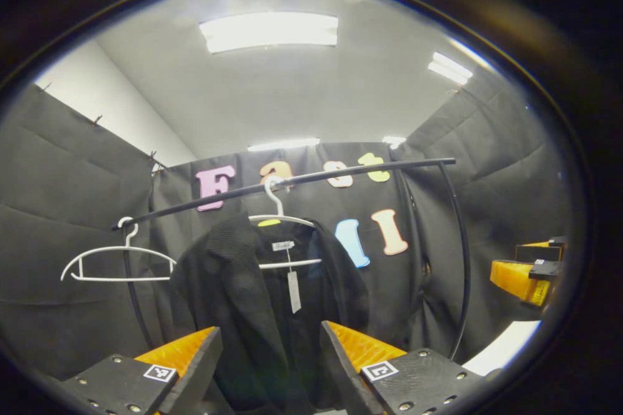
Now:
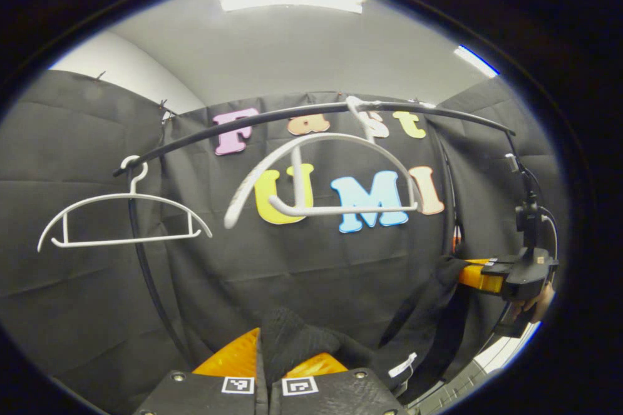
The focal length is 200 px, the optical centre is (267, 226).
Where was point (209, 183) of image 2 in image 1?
[191, 234]
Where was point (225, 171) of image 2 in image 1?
[205, 224]
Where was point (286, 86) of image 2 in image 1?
[267, 137]
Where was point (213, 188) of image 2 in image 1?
[194, 239]
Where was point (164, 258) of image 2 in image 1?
[151, 298]
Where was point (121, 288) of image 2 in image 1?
[112, 318]
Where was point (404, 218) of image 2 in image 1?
[365, 261]
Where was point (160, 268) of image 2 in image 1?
[148, 305]
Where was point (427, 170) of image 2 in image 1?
[390, 212]
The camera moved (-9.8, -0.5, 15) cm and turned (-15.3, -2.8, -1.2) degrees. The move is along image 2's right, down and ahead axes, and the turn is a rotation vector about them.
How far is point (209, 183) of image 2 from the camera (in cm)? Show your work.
Match in image 1: (191, 234)
Lens distortion: too large to triangulate
Depth ~ 105.2 cm
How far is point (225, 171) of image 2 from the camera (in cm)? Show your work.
Match in image 1: (205, 224)
Lens distortion: too large to triangulate
Depth ~ 105.3 cm
